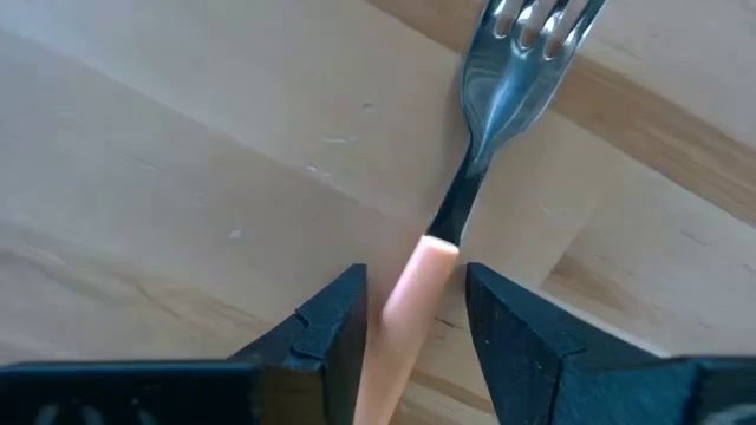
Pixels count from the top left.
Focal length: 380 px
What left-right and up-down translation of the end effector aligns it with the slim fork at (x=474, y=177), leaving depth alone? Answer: right: 1.3cm and up: 2.9cm
